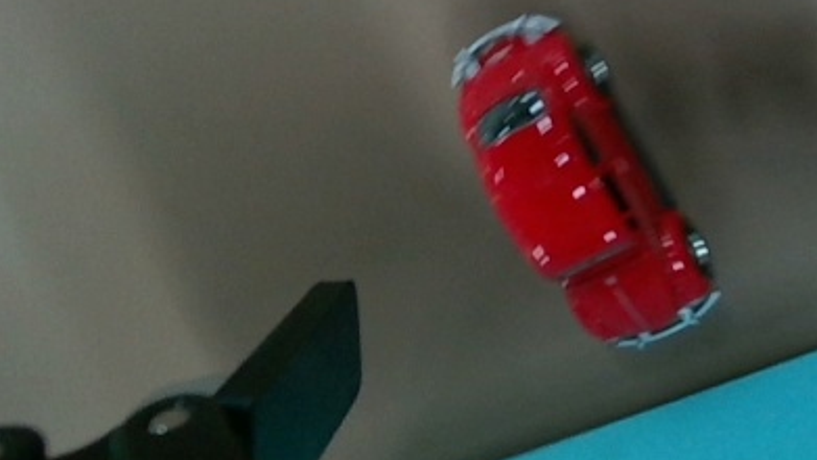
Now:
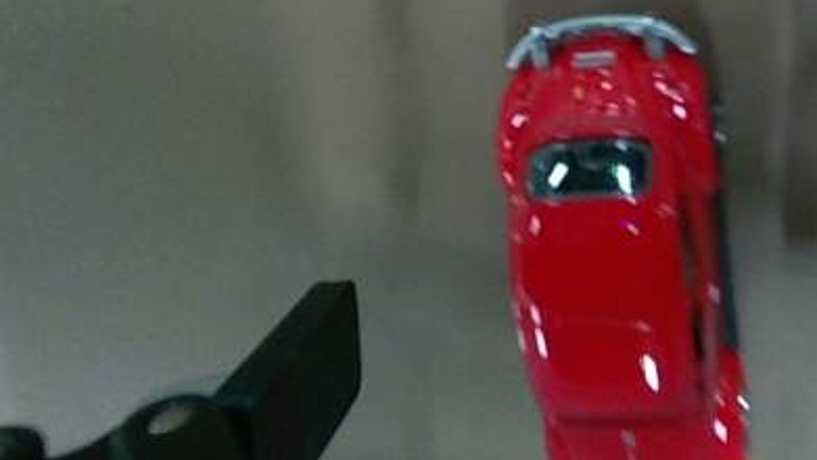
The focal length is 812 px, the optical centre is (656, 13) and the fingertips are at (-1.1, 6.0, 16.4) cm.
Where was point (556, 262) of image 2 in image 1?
[511, 180]
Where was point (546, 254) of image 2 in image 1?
[503, 176]
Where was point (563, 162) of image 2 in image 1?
[493, 120]
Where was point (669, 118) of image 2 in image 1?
[546, 73]
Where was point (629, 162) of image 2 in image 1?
[532, 105]
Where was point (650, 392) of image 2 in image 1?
[605, 244]
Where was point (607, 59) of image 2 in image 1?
[504, 53]
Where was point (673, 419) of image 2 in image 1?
[628, 257]
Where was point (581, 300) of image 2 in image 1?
[532, 199]
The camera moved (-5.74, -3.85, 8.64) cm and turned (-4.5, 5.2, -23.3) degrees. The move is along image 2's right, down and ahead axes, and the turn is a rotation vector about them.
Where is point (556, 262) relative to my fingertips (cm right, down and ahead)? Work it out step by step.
In image 1: (511, 180)
Lens distortion: small
Without the rotation = (511, 180) rotated by (4.5, -5.2, 23.3) degrees = (395, 33)
Shift in y = 33 - 262 = -229 px
Pixels from centre = 33 - 13 = 20 px
Depth = (focal length * move down - pixels from centre * move ahead) / shift = (812 * (-3.85) - 20 * 8.64) / (-229) = (-3126.2 - 172.8) / (-229) = -3299 / (-229) = 14.4 cm
Right of the camera = (x - centre x) * depth / focal length = (556 - 656) * 14.4 / 812 = -1.8 cm
Down from the camera = (y - centre y) * depth / focal length = (262 - 13) * 14.4 / 812 = 4.4 cm
Offset = (right, down, depth) - fingertips = (-1.8, 4.4, 14.4) - (-1.1, 6.0, 16.4) = (-0.7, -1.6, -2.0) cm
Between the fingers? maybe
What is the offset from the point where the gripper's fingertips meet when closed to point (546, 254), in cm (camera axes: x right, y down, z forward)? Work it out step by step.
In image 1: (503, 176)
Lens distortion: small
Without the rotation = (503, 176) rotated by (4.5, -5.2, 23.3) degrees = (388, 26)
Shift in y = 26 - 254 = -228 px
Pixels from centre = 26 - 13 = 13 px
Depth = (focal length * move down - pixels from centre * move ahead) / shift = (812 * (-3.85) - 13 * 8.64) / (-228) = (-3126.2 - 112.32) / (-228) = -3238.52 / (-228) = 14.2 cm
Right of the camera = (x - centre x) * depth / focal length = (546 - 656) * 14.2 / 812 = -1.9 cm
Down from the camera = (y - centre y) * depth / focal length = (254 - 13) * 14.2 / 812 = 4.2 cm
Offset = (right, down, depth) - fingertips = (-1.9, 4.2, 14.2) - (-1.1, 6.0, 16.4) = (-0.8, -1.8, -2.2) cm
Between the fingers? no
